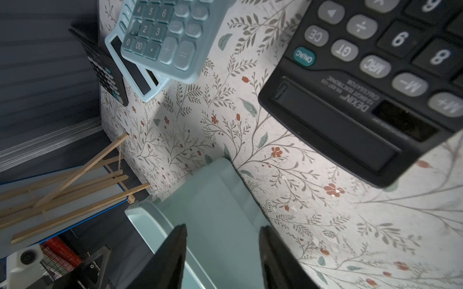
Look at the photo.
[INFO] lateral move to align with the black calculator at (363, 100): Right 10.2 centimetres.
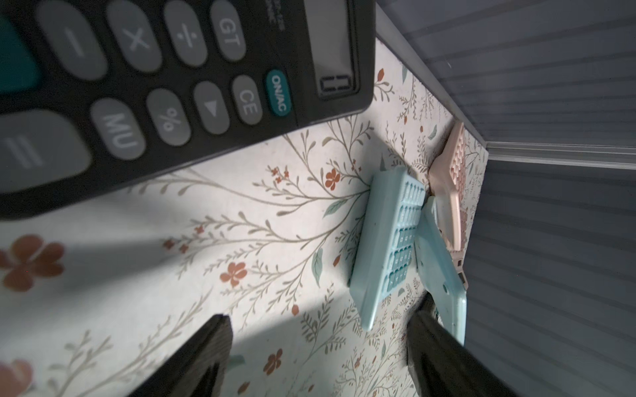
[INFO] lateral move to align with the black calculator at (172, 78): Left 4.8 centimetres.
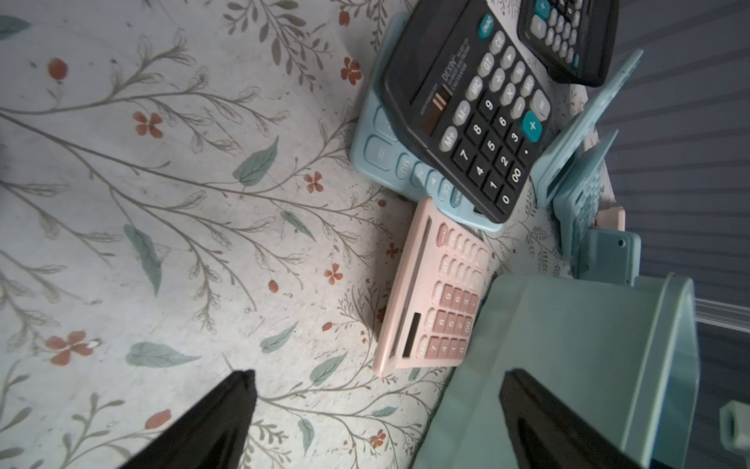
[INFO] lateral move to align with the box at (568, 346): Right 15.4 centimetres.
